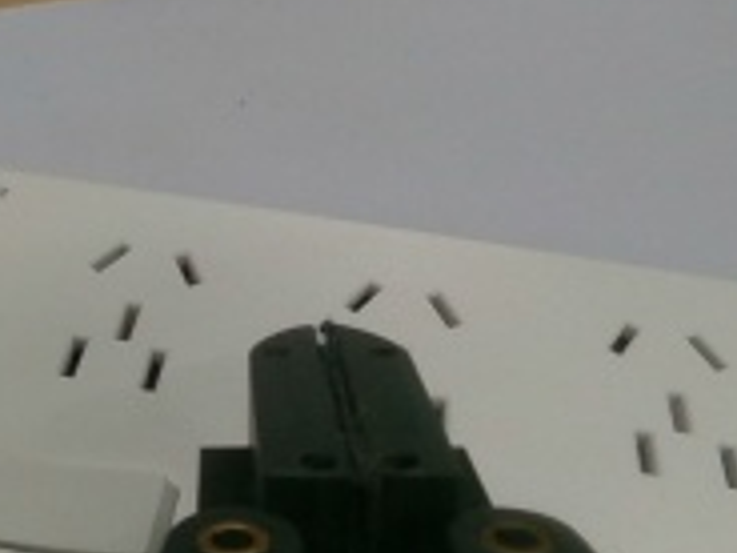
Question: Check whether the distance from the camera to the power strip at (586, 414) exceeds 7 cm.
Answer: yes

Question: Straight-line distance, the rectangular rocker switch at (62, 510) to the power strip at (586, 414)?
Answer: Roughly 8.0 cm in a straight line.

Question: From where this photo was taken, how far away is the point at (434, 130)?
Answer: Close to 23.6 cm.

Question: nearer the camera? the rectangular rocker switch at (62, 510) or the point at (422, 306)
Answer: The rectangular rocker switch at (62, 510) sits closer.

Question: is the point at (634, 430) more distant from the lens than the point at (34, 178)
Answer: no

